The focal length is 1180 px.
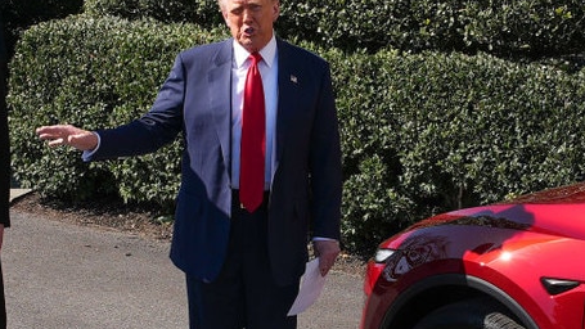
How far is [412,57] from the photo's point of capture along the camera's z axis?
7148mm

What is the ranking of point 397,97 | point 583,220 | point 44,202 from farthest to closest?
point 44,202, point 397,97, point 583,220

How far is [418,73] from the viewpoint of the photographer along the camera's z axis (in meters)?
7.07

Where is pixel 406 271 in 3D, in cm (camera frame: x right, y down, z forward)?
(45, 42, 462)

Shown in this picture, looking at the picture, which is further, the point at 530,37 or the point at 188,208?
the point at 530,37

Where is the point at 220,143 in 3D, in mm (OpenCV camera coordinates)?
(-259, -76, 4244)

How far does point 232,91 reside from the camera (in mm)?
4262

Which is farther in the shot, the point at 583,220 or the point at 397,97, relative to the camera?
the point at 397,97

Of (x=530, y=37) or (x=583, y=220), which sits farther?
(x=530, y=37)

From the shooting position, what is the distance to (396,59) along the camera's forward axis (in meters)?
7.17

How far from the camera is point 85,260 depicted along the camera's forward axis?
7613mm

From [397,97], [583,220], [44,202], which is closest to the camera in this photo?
[583,220]

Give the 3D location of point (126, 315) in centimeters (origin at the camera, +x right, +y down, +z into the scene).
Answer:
(-93, 84, 657)

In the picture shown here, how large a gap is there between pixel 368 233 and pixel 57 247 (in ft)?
6.85

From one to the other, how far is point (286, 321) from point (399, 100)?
298 centimetres

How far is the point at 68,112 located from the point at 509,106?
329 cm

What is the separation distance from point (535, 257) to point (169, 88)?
1475 millimetres

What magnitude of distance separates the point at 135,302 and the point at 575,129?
2.68 meters

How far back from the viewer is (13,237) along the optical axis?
8095mm

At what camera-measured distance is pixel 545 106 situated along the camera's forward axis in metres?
6.72

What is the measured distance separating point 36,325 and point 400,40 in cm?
289

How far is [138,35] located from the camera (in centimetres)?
808

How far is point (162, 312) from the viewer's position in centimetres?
662
